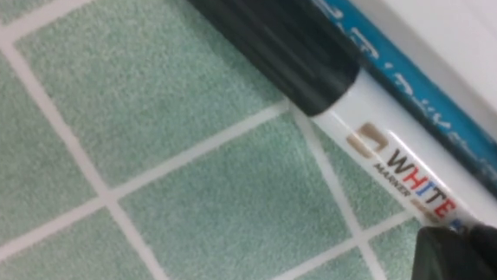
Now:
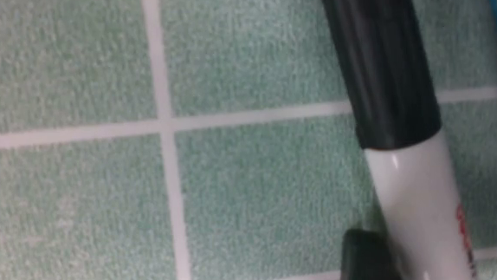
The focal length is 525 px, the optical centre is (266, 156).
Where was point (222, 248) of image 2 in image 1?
[202, 275]
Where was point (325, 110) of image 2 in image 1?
[235, 131]
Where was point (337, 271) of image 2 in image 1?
[312, 259]
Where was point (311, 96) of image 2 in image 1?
[216, 127]
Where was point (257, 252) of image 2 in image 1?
[233, 269]
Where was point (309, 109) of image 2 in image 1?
[219, 137]
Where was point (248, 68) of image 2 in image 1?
[151, 127]
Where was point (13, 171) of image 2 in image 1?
[10, 277]
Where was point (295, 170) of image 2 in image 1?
[232, 190]
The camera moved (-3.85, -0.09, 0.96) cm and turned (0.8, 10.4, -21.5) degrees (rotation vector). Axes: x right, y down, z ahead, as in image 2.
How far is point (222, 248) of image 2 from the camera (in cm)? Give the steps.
In image 1: (202, 275)
Lens distortion: small
With the camera's turn undone = (202, 275) rotated by (-0.8, -10.4, 21.5) degrees = (60, 237)
Disparity in x = 60 - 222 = -162 px
Pixels from centre = 60 - 266 = -206 px
Depth = (focal length · move right - pixels from centre · move ahead) / disparity = (525 · (-3.85) - (-206) · 0.96) / (-162) = (-2021.25 - (-197.76)) / (-162) = -1823.49 / (-162) = 11.3 cm
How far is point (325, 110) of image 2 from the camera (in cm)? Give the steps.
In image 1: (235, 131)
Lens distortion: small
With the camera's turn undone = (235, 131) rotated by (-0.8, -10.4, 21.5) degrees = (150, 110)
Disparity in x = 150 - 325 = -175 px
Pixels from centre = 150 - 266 = -116 px
Depth = (focal length · move right - pixels from centre · move ahead) / disparity = (525 · (-3.85) - (-116) · 0.96) / (-175) = (-2021.25 - (-111.36)) / (-175) = -1909.89 / (-175) = 10.9 cm
